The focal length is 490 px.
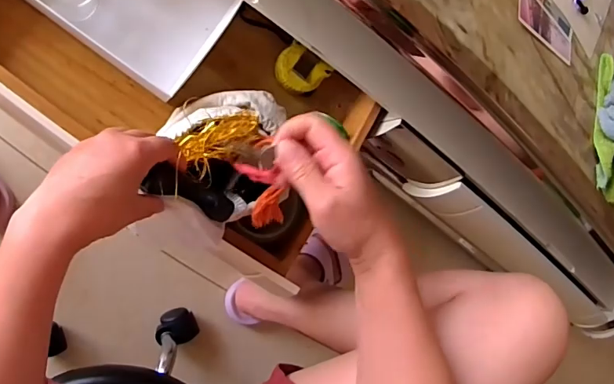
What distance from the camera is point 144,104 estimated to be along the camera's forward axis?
0.54m

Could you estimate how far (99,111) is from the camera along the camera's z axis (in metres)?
0.51

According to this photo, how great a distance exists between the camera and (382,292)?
1.214 feet

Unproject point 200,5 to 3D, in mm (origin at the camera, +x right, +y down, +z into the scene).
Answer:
(-131, -235, 568)

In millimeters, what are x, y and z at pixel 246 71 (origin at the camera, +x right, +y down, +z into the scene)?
(-75, -150, 590)

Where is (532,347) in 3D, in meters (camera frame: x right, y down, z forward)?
(0.215, 0.150, 0.401)

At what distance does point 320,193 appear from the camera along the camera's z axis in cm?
36.1

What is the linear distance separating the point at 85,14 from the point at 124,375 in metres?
0.44

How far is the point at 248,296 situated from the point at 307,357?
0.525 ft

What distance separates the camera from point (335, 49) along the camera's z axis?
547 mm

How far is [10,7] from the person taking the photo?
466 mm

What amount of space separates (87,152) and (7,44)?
27.9 cm

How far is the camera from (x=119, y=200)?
1.068ft

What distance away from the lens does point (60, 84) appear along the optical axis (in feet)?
1.62

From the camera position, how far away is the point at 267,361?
29.39 inches
